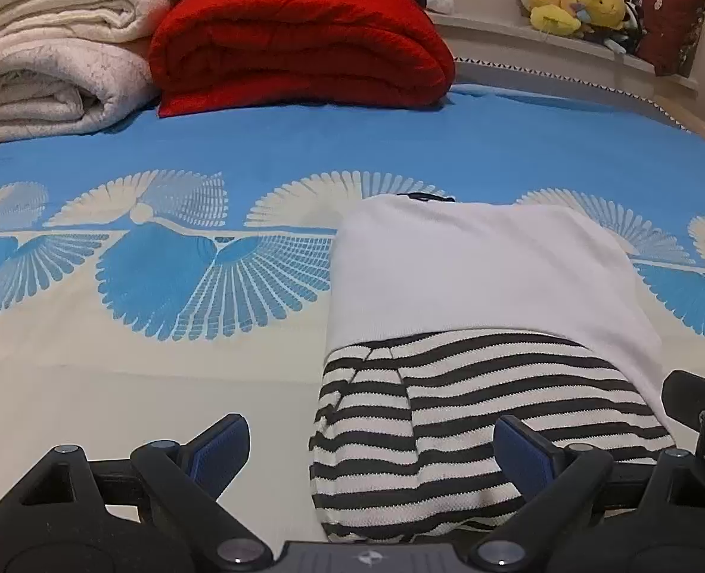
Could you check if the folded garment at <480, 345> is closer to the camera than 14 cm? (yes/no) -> no
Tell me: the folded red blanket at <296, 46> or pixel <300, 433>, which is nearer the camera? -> pixel <300, 433>
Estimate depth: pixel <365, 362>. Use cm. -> 25 cm
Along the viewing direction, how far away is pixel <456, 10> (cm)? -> 114 cm
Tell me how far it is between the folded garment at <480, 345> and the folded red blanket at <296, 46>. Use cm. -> 68 cm
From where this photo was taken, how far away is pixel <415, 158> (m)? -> 0.64 m
